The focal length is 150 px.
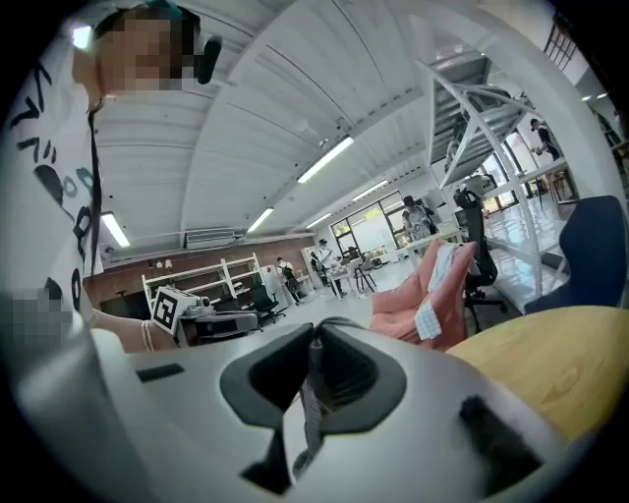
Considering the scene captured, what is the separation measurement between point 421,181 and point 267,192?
5.069m

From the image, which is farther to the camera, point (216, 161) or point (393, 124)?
point (393, 124)

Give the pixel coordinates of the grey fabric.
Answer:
(308, 412)

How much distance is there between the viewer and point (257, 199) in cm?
331.2

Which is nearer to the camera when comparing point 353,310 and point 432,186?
point 353,310

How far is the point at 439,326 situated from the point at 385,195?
5498 mm

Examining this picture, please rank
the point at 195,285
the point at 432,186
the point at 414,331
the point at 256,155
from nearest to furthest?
1. the point at 414,331
2. the point at 256,155
3. the point at 195,285
4. the point at 432,186

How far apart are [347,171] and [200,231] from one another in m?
4.115

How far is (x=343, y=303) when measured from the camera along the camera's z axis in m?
3.310

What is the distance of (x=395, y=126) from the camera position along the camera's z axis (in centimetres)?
223.6

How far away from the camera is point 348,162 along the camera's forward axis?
3.143 meters

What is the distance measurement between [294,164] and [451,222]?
284.5 centimetres

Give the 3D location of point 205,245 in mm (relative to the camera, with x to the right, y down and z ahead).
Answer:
(-3230, -150, 3724)

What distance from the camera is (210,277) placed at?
12.101 feet

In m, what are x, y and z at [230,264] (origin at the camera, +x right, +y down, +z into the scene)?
(-2.480, 0.414, 3.884)

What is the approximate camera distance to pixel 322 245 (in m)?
3.875

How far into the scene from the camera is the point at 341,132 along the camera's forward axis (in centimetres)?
215.2

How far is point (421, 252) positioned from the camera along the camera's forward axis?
2.530 m
